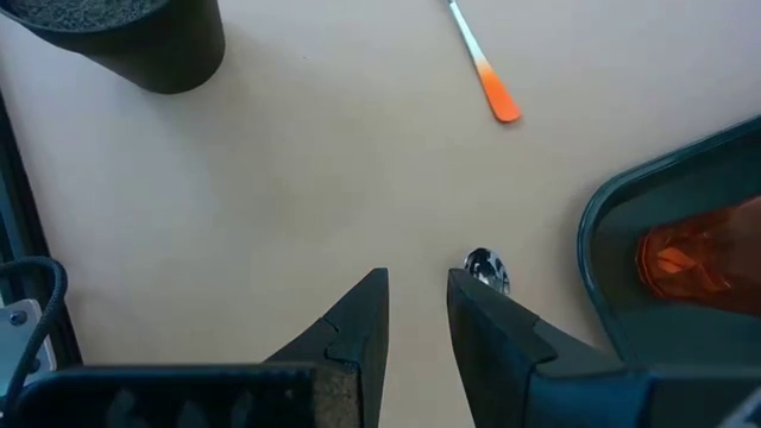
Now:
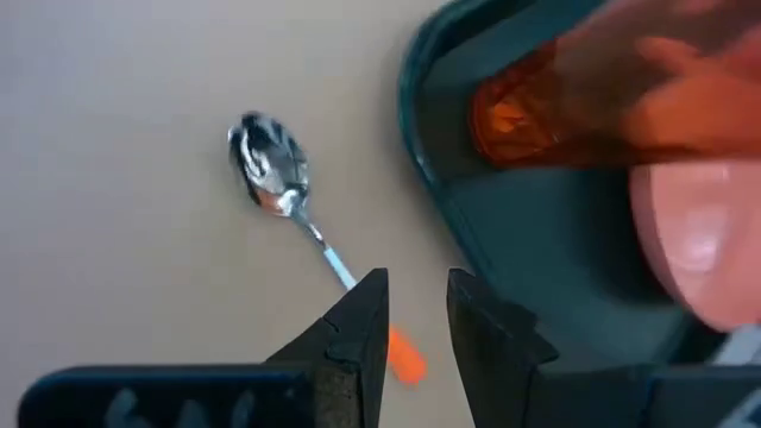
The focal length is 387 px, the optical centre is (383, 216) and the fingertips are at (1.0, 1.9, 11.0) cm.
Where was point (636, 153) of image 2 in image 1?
out of view
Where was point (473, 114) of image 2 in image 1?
[642, 255]
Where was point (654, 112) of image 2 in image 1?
out of view
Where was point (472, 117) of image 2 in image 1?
[641, 257]
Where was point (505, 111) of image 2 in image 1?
[673, 256]
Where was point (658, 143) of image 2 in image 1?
out of view
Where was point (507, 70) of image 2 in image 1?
[680, 223]
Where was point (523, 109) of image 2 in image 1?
[691, 258]
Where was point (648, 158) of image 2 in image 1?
out of view
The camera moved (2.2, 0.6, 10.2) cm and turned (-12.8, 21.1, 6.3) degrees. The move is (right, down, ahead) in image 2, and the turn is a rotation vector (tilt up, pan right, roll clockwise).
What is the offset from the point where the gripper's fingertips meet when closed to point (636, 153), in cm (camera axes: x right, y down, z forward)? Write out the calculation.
Same point in image 1: out of view, so can't triangulate
Depth by eye ≈ 16.8 cm
Right of the camera = (x - centre x) · depth / focal length = (636 - 383) · 16.8 / 387 = 11.0 cm
Down from the camera = (y - centre y) · depth / focal length = (153 - 216) · 16.8 / 387 = -2.7 cm
Offset = (right, down, depth) - fingertips = (11.0, -2.7, 16.8) - (1.0, 1.9, 11.0) = (10.0, -4.6, 5.8) cm
Between the fingers? no
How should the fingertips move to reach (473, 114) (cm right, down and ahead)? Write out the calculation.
Same point in image 1: (642, 255)
Lens distortion: small
With the camera's turn undone = (642, 255) rotated by (12.8, -21.1, -6.3) degrees = (469, 151)
Disparity in y = 151 - 114 = 37 px
Pixels from centre = 151 - 216 = -65 px
Depth = (focal length · move down - pixels from centre · move ahead) / disparity = (387 · 0.6 - (-65) · 10.2) / 37 = (232.2 - (-663)) / 37 = 895.2 / 37 = 24.2 cm
Right of the camera = (x - centre x) · depth / focal length = (473 - 383) · 24.2 / 387 = 5.6 cm
Down from the camera = (y - centre y) · depth / focal length = (114 - 216) · 24.2 / 387 = -6.4 cm
Offset = (right, down, depth) - fingertips = (5.6, -6.4, 24.2) - (1.0, 1.9, 11.0) = (4.6, -8.3, 13.2) cm
Between the fingers? no
